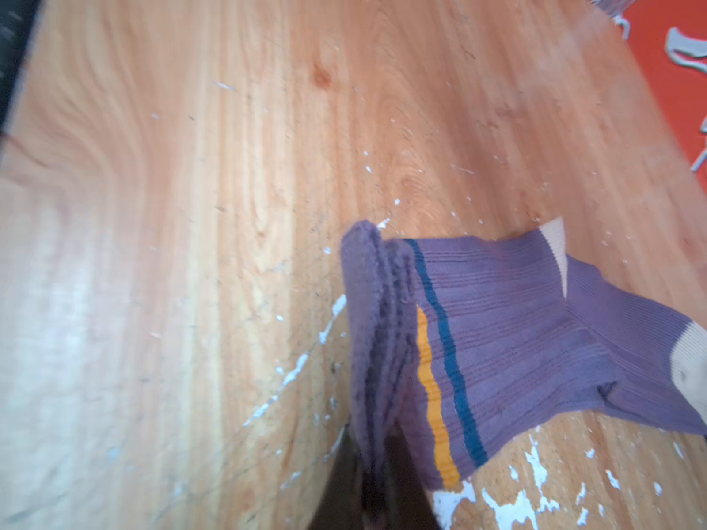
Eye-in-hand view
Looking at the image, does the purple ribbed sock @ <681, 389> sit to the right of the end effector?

yes

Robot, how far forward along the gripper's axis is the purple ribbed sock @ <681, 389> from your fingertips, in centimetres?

Looks like 8.5 centimetres.

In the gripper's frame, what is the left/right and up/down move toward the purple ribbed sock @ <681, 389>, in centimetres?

It's 22.3 centimetres right and 8.7 centimetres down in the gripper's frame.

